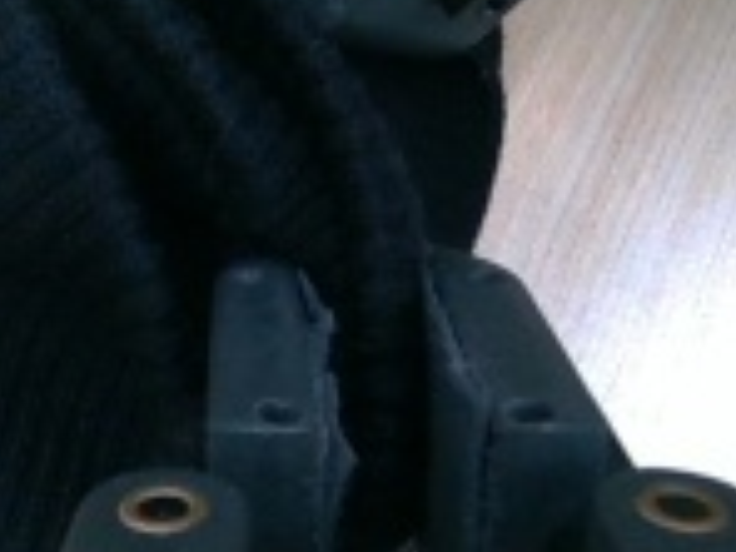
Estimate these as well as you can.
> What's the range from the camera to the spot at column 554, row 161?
around 6.9 inches
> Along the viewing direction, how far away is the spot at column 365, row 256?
around 3.8 inches
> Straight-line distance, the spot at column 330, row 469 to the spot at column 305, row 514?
around 0.2 inches
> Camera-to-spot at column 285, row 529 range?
around 3.0 inches
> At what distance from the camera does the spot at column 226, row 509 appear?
around 2.7 inches
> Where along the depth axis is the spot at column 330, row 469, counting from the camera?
around 3.2 inches
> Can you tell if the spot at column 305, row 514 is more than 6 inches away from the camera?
nope
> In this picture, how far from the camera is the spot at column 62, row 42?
around 3.7 inches
